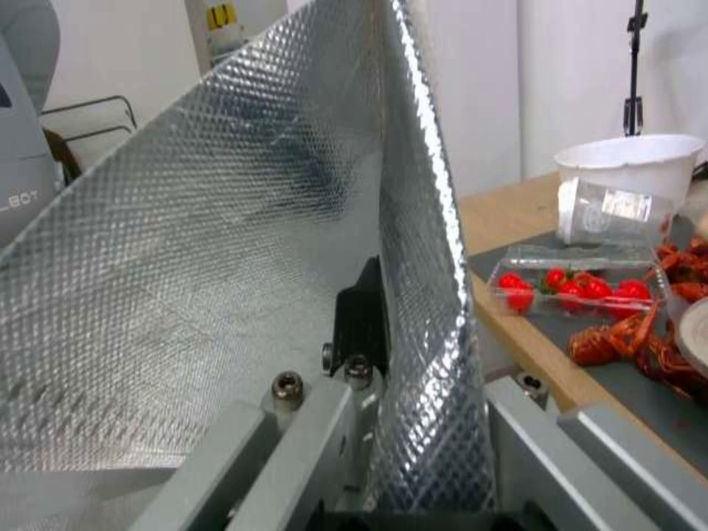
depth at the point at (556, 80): 116.3cm
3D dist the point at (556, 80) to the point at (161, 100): 244.2cm
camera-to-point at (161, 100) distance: 246.8cm
